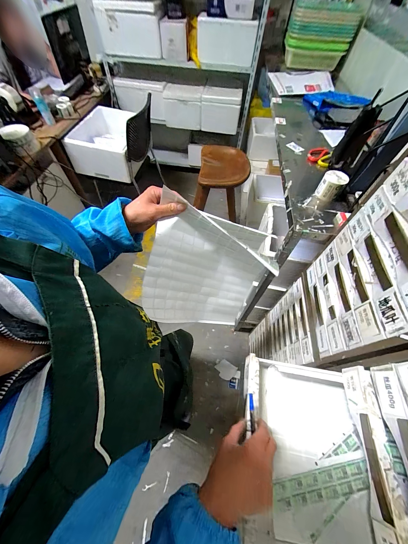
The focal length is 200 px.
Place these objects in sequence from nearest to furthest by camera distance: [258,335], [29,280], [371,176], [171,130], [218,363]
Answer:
1. [29,280]
2. [371,176]
3. [258,335]
4. [218,363]
5. [171,130]

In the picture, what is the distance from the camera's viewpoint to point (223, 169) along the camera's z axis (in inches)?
46.95

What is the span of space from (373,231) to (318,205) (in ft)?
0.808

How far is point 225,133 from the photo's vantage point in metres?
1.698

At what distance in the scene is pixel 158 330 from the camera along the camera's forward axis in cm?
37.5

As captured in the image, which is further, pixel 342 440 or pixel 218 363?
pixel 218 363

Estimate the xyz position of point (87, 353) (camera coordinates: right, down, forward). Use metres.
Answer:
(-0.118, 0.082, 0.204)

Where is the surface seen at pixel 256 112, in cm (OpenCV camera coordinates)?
(46.0, -140.0, 177.6)

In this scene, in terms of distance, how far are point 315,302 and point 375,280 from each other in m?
0.213

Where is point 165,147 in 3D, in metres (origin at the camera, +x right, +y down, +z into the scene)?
(-0.387, -1.251, 2.030)

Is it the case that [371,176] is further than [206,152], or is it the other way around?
[206,152]

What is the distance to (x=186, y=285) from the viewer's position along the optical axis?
1.448 feet

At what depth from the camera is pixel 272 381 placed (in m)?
0.442

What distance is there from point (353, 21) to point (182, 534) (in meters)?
2.084

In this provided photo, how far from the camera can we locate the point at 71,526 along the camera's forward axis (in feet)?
0.547

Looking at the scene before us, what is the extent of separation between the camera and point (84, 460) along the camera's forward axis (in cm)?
16.7

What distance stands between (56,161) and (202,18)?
5.048 ft

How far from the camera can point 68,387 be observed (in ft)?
0.589

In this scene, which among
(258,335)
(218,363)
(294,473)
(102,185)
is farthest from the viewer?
(102,185)

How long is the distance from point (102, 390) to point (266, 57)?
2.661 metres

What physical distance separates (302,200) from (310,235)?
133mm

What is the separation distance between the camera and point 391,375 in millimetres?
325
